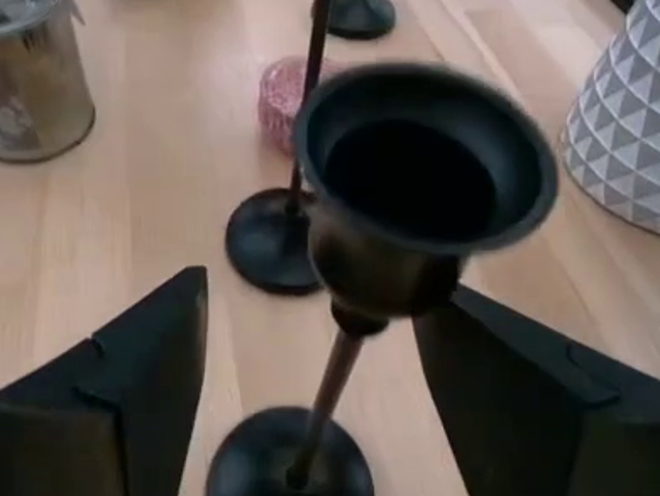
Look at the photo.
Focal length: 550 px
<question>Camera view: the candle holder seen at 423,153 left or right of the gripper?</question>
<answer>right</answer>
